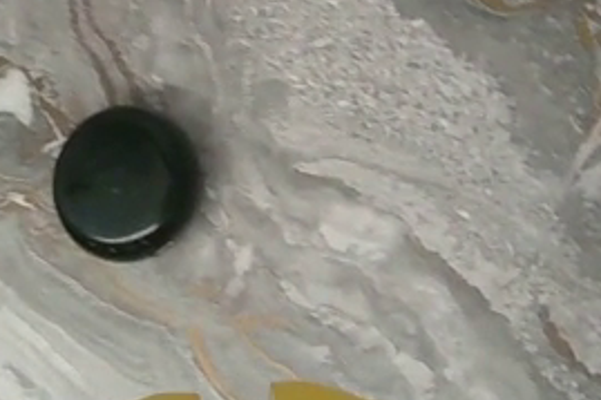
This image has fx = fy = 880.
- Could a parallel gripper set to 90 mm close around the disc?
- Yes
